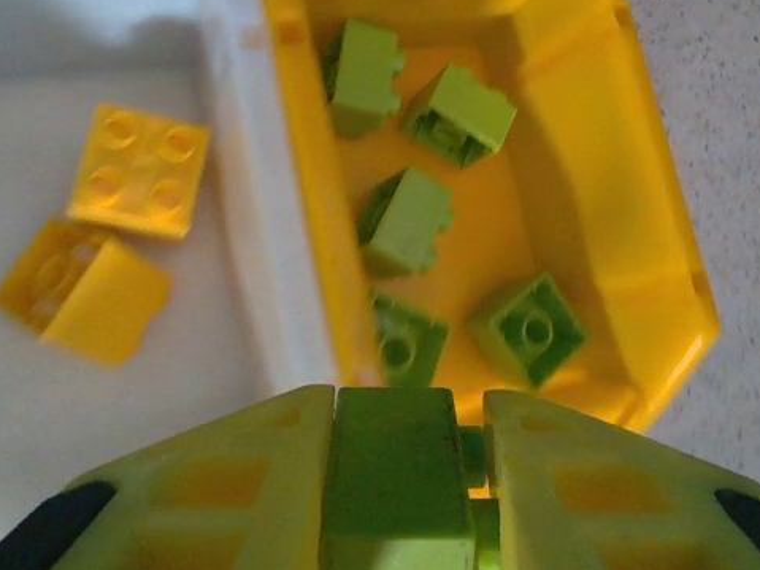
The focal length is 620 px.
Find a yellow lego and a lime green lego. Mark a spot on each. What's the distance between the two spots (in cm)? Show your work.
Yellow lego: at (140, 170), depth ≈ 17.2 cm
Lime green lego: at (362, 64), depth ≈ 21.1 cm
Gap in the image plane ≈ 7.0 cm
Depth gap = 21.1 − 17.2 = 3.9 cm
Distance = √(gap in the image plane² + depth gap²) = √(7.0² + 3.9²) = 8.0 cm
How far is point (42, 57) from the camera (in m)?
0.190
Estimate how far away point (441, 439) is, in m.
0.086
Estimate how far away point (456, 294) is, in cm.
24.2
